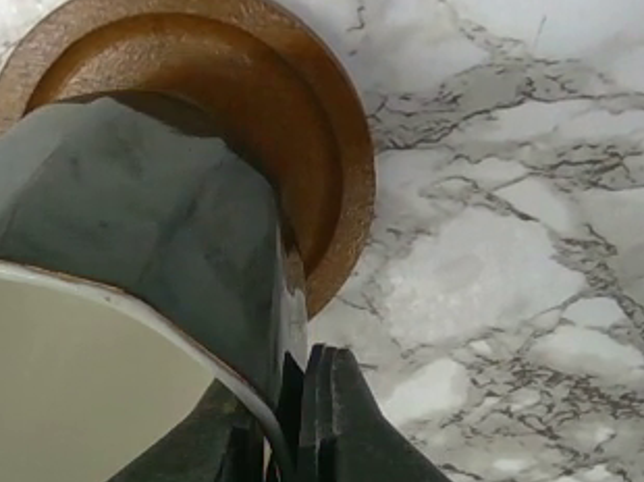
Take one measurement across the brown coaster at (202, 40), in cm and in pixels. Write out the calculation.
Actual size ≈ 10.0 cm
Edges: (37, 25), (373, 199)
Size in the image = √((373 − 37)² + (199 − 25)²) = 378 px
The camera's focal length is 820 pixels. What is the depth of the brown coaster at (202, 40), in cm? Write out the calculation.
Distance = focal length × actual size / size in the image = 820 × 10.0 / 378 = 21.7 cm
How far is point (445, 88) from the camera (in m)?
0.226
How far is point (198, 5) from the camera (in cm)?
20.9
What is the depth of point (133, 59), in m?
0.217
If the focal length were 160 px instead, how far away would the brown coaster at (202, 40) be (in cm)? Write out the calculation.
Distance = focal length × actual size / size in the image = 160 × 10.0 / 378 = 4.2 cm
